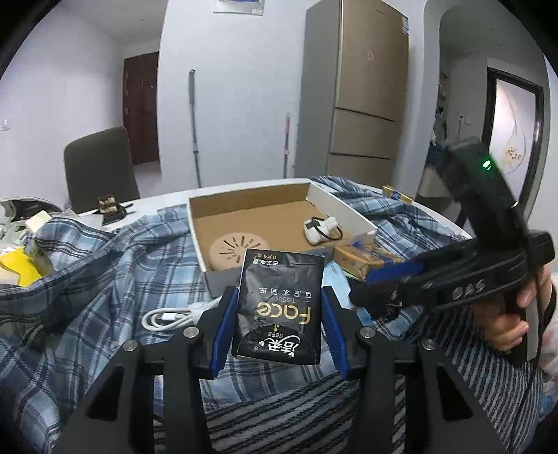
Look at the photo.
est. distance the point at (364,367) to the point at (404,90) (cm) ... 146.7
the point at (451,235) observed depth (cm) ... 30.3
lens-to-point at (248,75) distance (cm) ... 108.2
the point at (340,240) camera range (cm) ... 32.3
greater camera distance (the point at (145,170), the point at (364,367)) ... point at (145,170)
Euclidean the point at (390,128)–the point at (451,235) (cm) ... 104.8
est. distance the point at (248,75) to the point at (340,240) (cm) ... 130.9
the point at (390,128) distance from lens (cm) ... 105.0
